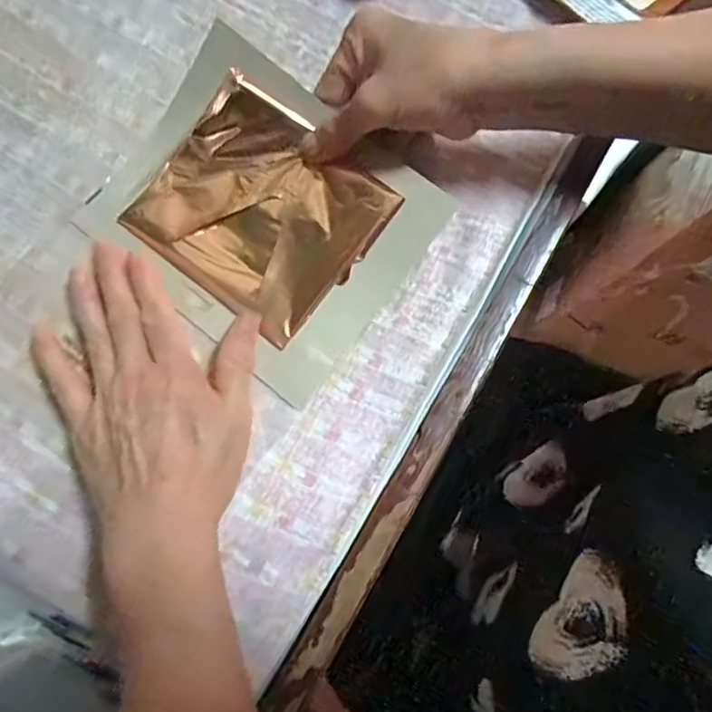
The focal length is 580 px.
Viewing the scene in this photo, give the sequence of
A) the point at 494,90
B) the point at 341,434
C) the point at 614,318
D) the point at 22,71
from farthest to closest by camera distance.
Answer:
the point at 614,318 → the point at 22,71 → the point at 341,434 → the point at 494,90

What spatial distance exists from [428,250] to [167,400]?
18.9 centimetres

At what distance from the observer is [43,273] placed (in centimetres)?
36.4

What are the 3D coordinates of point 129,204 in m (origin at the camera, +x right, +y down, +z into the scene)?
(-0.149, -0.100, 0.380)

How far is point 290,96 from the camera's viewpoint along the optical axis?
367mm

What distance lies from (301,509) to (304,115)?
247mm

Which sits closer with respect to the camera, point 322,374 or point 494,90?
point 494,90

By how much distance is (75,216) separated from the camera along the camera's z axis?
1.239 ft

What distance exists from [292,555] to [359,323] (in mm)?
146

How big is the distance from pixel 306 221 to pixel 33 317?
180mm

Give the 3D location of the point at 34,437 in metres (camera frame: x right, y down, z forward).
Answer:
(-0.192, 0.049, 0.345)

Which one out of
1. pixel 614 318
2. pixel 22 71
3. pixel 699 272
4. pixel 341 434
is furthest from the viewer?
pixel 614 318

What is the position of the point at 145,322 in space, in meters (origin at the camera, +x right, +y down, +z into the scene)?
(-0.127, -0.020, 0.348)

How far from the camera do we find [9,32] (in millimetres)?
401

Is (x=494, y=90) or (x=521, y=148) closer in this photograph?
(x=494, y=90)

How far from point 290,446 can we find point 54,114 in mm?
280

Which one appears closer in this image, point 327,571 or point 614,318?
point 327,571

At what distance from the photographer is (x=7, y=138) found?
0.390 m

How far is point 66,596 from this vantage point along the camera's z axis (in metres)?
0.318

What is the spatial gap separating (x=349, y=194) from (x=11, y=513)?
278 mm

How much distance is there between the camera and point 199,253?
0.373 meters

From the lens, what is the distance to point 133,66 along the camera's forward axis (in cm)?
40.3

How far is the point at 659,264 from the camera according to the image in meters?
0.709
